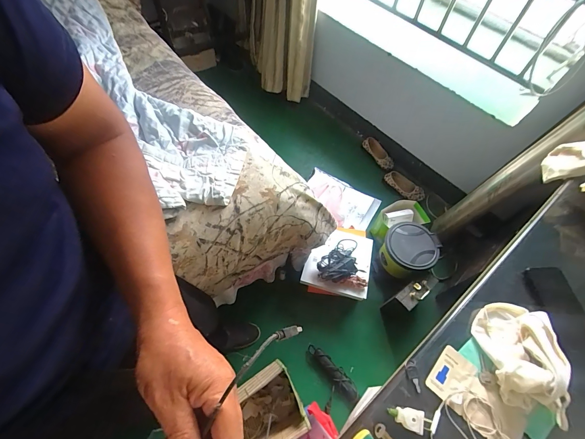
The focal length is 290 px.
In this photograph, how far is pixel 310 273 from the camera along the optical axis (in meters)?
1.256

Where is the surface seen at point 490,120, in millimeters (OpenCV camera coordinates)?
(861, -429, 1244)

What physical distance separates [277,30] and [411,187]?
51.62 inches

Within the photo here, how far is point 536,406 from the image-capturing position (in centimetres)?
47.7

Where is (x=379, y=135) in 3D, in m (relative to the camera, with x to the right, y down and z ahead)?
(0.548, -0.527, 1.791)

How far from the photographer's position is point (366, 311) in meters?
1.325

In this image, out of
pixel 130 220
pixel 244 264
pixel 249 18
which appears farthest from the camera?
pixel 249 18

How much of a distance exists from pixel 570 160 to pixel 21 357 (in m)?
1.156

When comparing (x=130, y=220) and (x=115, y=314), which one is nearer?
(x=130, y=220)

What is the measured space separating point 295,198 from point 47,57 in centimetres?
71.1

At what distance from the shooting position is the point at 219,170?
82.4 cm

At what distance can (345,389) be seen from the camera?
3.798ft

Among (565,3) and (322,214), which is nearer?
(322,214)

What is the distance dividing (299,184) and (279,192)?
96 mm

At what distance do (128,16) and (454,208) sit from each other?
5.915ft

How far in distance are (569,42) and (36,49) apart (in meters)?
1.507

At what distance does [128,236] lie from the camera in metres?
0.291

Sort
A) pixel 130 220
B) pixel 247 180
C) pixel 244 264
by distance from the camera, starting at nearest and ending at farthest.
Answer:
pixel 130 220, pixel 247 180, pixel 244 264

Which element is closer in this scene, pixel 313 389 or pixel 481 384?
pixel 481 384

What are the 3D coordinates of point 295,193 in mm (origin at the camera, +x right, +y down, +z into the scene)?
(9, -82, 901)

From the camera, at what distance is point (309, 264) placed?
1.272m

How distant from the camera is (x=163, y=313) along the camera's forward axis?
0.268m

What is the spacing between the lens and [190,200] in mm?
753
